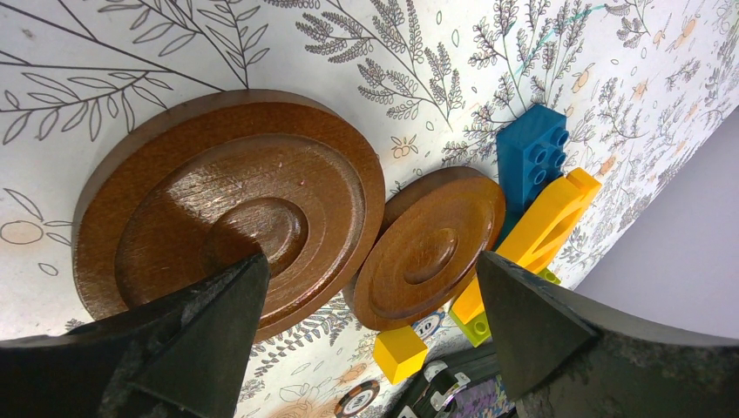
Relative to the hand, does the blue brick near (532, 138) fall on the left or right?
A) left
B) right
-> B) right
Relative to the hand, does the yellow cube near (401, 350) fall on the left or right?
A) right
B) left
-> A) right
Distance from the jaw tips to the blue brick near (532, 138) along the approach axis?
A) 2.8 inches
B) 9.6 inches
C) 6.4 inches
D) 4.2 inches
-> A) 2.8 inches
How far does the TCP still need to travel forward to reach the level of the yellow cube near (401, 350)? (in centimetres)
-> 0.6 centimetres.
